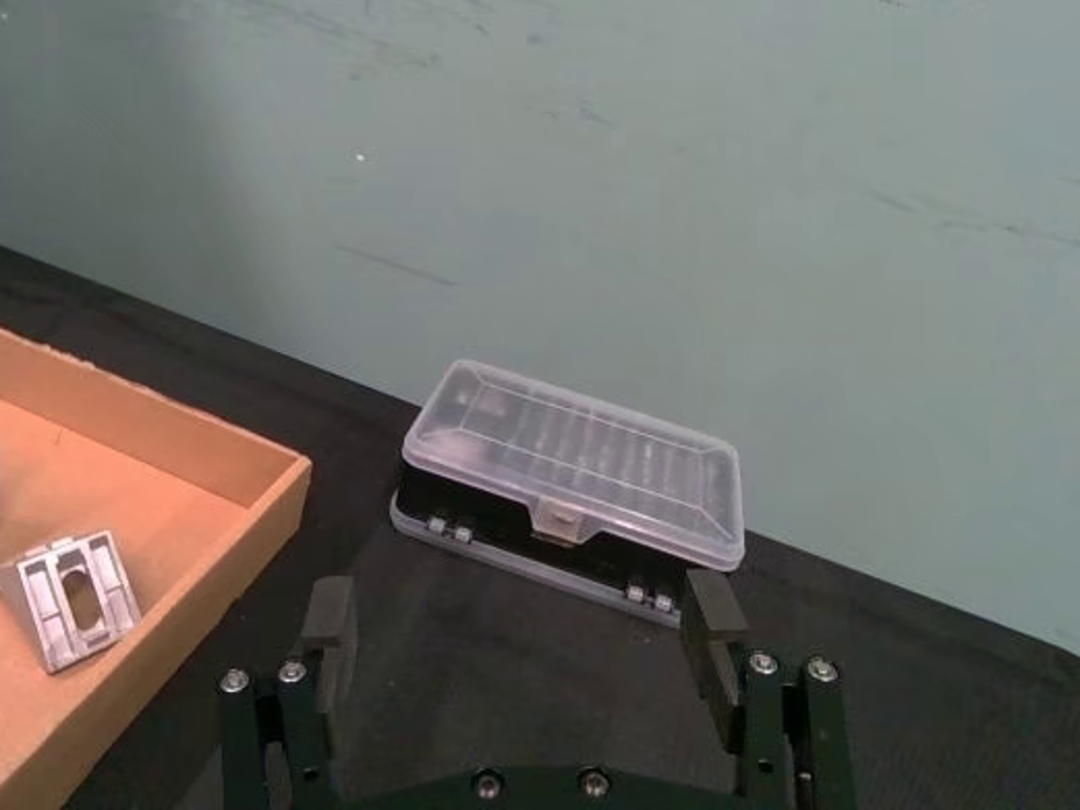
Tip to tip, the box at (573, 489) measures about 15.4 centimeters.
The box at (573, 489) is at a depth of 36.3 centimeters.
